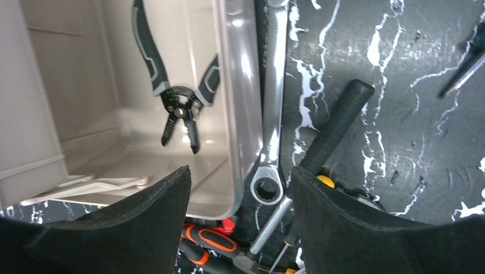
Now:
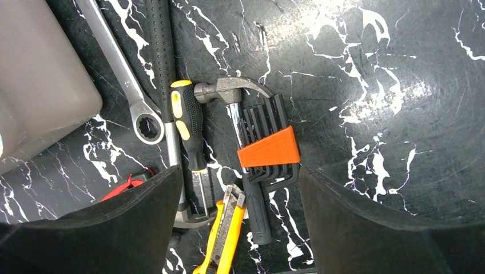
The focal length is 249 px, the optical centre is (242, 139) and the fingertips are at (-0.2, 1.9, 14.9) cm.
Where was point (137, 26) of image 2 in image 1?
[313, 109]
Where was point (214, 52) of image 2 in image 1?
[368, 171]
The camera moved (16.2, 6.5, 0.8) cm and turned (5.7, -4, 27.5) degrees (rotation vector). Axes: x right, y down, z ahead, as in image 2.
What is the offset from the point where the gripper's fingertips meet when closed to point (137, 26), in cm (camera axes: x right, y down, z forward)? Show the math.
Match in image 1: (313, 109)
Lens distortion: small
Without the rotation = (313, 109) rotated by (-5.7, 4, -27.5) degrees = (314, 99)
Disparity in x = 314 - 137 = 177 px
Pixels from centre = 314 - 242 = 72 px
Depth = (focal length * move right - pixels from centre * move ahead) / disparity = (249 * 16.2 - 72 * 0.8) / 177 = (4033.8 - 57.6) / 177 = 3976.2 / 177 = 22.5 cm
Right of the camera ≈ -9.6 cm
Down from the camera ≈ -10.3 cm
From the fingertips = (right, down, depth) - fingertips = (-9.6, -10.3, 22.5) - (-0.2, 1.9, 14.9) = (-9.4, -12.2, 7.6) cm
Between the fingers? no
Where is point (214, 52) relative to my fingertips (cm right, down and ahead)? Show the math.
Match in image 1: (368, 171)
Lens distortion: small
Without the rotation = (368, 171) rotated by (-5.7, 4, -27.5) degrees = (397, 128)
Disparity in x = 397 - 214 = 183 px
Pixels from centre = 397 - 242 = 155 px
Depth = (focal length * move right - pixels from centre * move ahead) / disparity = (249 * 16.2 - 155 * 0.8) / 183 = (4033.8 - 124) / 183 = 3909.8 / 183 = 21.4 cm
Right of the camera ≈ -2.5 cm
Down from the camera ≈ -7.6 cm
From the fingertips = (right, down, depth) - fingertips = (-2.5, -7.6, 21.4) - (-0.2, 1.9, 14.9) = (-2.3, -9.5, 6.5) cm
Between the fingers? no
